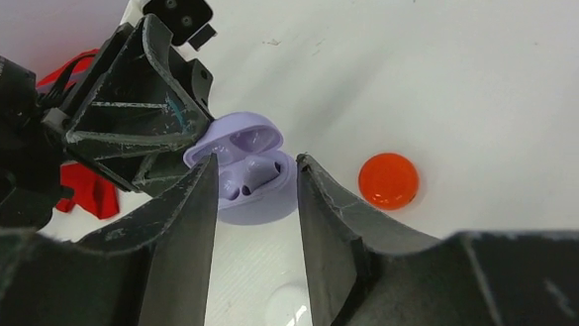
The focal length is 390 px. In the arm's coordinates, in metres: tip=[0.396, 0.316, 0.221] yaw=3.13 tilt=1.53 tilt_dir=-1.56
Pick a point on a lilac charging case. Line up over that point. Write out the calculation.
Lilac charging case: pixel (254, 170)
Spot straight below the gripper: (273, 177)
Offset right in the picture: about -0.007 m
Offset up in the picture: about 0.003 m
Picture right, in the arm's axes = (cos(yaw), sin(yaw)) = (cos(3.13), sin(3.13)) = (-1.000, 0.012)
Picture up, in the arm's axes = (-sin(yaw), cos(yaw)) = (-0.012, -1.000)
Move = offset right * picture right + offset up * picture up = -0.007 * (-1.000, 0.012) + 0.003 * (-0.012, -1.000) = (0.007, -0.003) m
New position = tip + move = (0.396, 0.316) + (0.007, -0.003) = (0.403, 0.313) m
Length of the move = sqrt(0.007^2 + (-0.003)^2) = 0.008 m
Lined up to begin with (within 0.02 m)? 0.008 < 0.02, so yes
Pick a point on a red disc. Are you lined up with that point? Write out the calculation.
Red disc: pixel (388, 176)
Spot straight below the gripper: (273, 177)
Offset right in the picture: about 0.027 m
Offset up in the picture: about 0.075 m
Picture right, in the arm's axes = (cos(yaw), sin(yaw)) = (cos(3.13), sin(3.13)) = (-1.000, 0.012)
Picture up, in the arm's axes = (-sin(yaw), cos(yaw)) = (-0.012, -1.000)
Move = offset right * picture right + offset up * picture up = 0.027 * (-1.000, 0.012) + 0.075 * (-0.012, -1.000) = (-0.028, -0.075) m
New position = tip + move = (0.396, 0.316) + (-0.028, -0.075) = (0.368, 0.241) m
Length of the move = sqrt((-0.028)^2 + (-0.075)^2) = 0.080 m
Lined up (within 0.02 m)? 0.080 >= 0.02, so no
